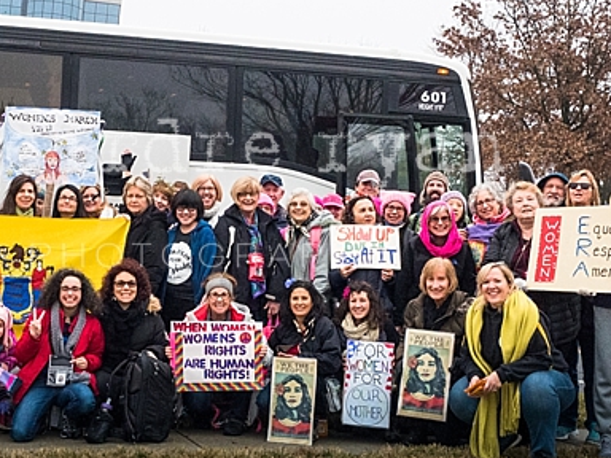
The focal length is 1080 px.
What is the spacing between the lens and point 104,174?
36.6 feet

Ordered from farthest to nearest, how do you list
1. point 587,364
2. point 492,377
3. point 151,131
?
point 151,131 > point 587,364 > point 492,377

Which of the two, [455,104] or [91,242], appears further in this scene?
[455,104]

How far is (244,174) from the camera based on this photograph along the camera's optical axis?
38.6 feet

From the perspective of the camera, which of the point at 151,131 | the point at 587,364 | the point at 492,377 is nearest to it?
the point at 492,377

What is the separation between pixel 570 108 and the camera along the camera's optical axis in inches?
1088

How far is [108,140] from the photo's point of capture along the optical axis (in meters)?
11.2

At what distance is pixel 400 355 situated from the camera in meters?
7.83

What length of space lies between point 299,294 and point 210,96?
4.31 meters

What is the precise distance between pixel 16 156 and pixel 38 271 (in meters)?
1.75

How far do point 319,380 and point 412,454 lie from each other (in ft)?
3.30

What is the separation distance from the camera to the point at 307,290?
794 centimetres

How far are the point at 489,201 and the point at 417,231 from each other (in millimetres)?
600

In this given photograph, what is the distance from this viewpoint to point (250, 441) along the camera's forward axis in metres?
7.62

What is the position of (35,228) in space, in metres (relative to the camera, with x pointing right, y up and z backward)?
(-2.22, 0.00, -8.75)

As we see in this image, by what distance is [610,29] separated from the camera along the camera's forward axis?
27135 millimetres

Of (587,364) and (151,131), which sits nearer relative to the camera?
(587,364)

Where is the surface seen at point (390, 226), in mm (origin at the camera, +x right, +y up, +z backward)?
(648, 22, -8463)

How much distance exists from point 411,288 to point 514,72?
19893 mm

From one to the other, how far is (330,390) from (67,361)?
1874mm

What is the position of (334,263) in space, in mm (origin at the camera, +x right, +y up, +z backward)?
(218, -260, -8371)

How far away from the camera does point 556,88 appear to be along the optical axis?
27185mm

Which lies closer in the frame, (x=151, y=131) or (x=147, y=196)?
(x=147, y=196)
